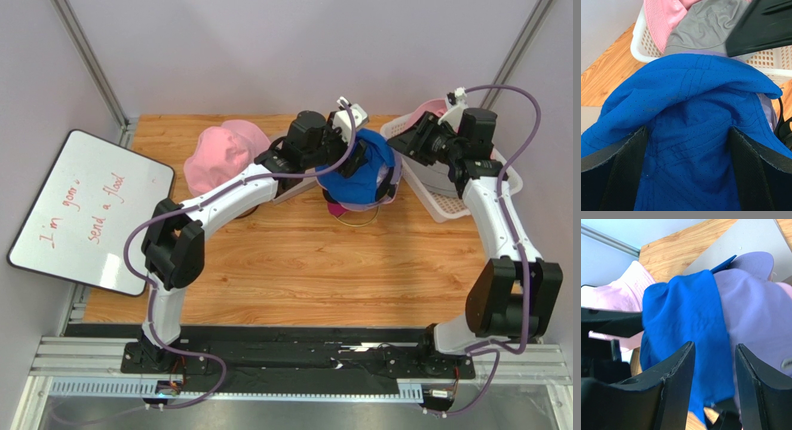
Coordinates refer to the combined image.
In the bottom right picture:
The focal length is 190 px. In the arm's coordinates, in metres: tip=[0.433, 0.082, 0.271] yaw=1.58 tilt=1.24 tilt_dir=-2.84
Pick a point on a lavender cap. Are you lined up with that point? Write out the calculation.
Lavender cap: pixel (762, 311)
Where the gripper would land if lowered vertically: (724, 347)
Offset right in the picture: about 0.022 m
Offset up in the picture: about 0.034 m
Picture right, in the arm's axes = (cos(yaw), sin(yaw)) = (cos(1.58), sin(1.58)) = (-0.009, 1.000)
Picture up, in the arm's axes = (-sin(yaw), cos(yaw)) = (-1.000, -0.009)
Move = offset right * picture right + offset up * picture up = 0.022 * (-0.009, 1.000) + 0.034 * (-1.000, -0.009) = (-0.034, 0.022) m
Goal = tip + move = (0.433, 0.082) + (-0.034, 0.022) = (0.399, 0.104) m
Distance to move = sqrt((-0.034)^2 + 0.022^2) = 0.040 m
Lined up (within 0.02 m)? 0.040 >= 0.02, so no
